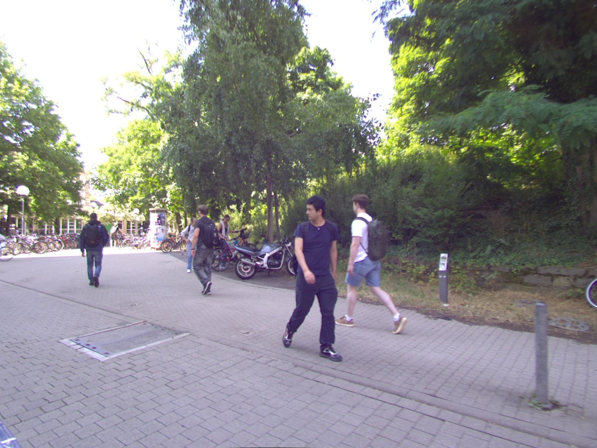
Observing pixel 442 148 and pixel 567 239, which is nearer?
pixel 567 239

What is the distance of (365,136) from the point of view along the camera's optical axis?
34.3 ft

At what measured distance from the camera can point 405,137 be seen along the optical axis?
20.7 metres

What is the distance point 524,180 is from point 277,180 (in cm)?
653

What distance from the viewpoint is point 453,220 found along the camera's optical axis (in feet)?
26.8

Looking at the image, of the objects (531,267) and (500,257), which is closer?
(531,267)

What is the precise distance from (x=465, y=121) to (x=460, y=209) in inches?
117

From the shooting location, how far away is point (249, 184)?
12586mm

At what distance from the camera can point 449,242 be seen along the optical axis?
8.40m

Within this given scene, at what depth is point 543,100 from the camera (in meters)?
4.66

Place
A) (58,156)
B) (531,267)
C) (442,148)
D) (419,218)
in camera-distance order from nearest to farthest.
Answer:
(531,267) < (419,218) < (442,148) < (58,156)

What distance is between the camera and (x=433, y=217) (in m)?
8.67

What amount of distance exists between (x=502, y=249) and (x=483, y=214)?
67.2 inches

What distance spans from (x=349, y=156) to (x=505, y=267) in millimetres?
4556

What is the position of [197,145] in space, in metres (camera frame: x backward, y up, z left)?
(-11.01, 2.31, 3.07)

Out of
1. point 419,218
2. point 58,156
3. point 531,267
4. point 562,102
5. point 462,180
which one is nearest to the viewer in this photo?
point 562,102

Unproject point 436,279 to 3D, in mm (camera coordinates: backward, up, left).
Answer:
(-7818, -1089, -2805)

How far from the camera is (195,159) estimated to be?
11.1m

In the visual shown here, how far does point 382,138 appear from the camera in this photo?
1050 centimetres

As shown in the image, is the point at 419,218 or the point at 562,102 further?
the point at 419,218

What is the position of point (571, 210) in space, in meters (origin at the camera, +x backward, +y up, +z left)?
(-7.56, 0.26, -5.23)

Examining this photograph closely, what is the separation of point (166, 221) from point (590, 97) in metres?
21.0

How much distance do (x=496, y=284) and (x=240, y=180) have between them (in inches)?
309
